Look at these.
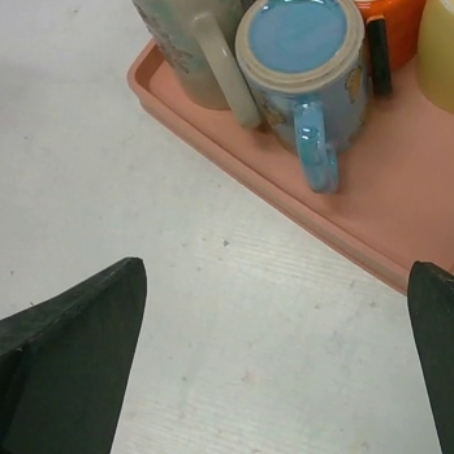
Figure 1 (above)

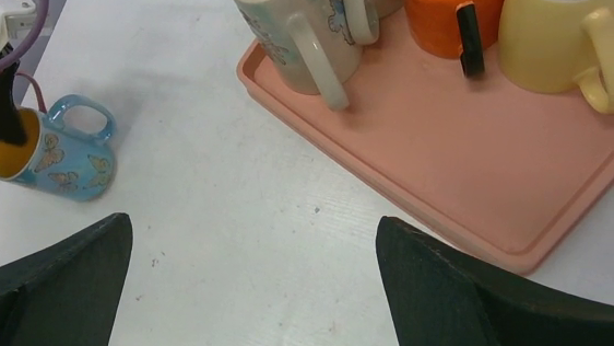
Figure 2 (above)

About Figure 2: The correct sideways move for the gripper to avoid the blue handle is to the right.
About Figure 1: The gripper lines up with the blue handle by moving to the right.
